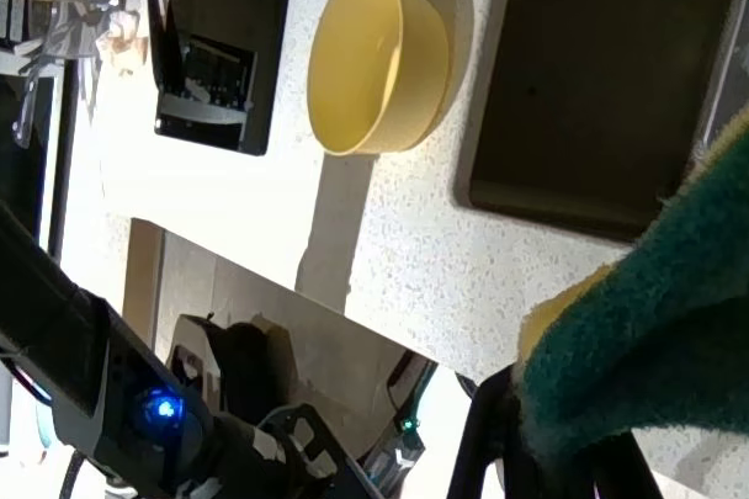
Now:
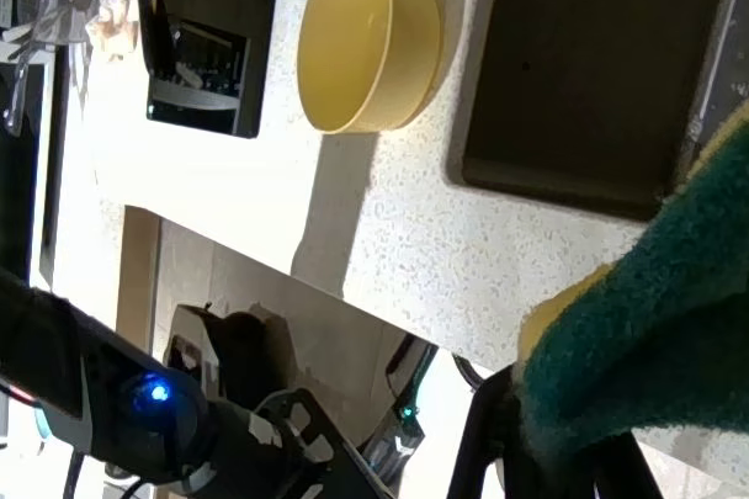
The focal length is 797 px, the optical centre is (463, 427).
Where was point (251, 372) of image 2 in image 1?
[253, 382]
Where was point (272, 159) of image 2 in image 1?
[278, 175]
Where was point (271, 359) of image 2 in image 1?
[273, 369]
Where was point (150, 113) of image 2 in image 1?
[159, 128]
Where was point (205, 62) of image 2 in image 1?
[213, 77]
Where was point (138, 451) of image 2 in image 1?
[142, 464]
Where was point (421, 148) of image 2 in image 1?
[429, 170]
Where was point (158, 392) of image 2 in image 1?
[165, 408]
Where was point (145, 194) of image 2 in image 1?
[152, 207]
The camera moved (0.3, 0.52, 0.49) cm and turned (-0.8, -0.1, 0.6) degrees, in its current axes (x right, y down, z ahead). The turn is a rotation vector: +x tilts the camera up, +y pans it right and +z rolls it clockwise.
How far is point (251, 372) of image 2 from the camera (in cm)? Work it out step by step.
In image 1: (253, 382)
Lens distortion: small
Corrected for the turn = (253, 382) rotated by (0.8, 0.1, -0.6) degrees = (254, 373)
Shift in x = 254 - 251 = 3 px, too small to triangulate
Estimated depth: about 253.8 cm
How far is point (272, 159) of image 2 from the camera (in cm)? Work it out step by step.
In image 1: (278, 175)
Lens distortion: small
Corrected for the turn = (278, 175) rotated by (0.8, 0.1, -0.6) degrees = (276, 165)
Shift in y = 165 - 159 = 6 px, too small to triangulate
Estimated depth: about 69.3 cm
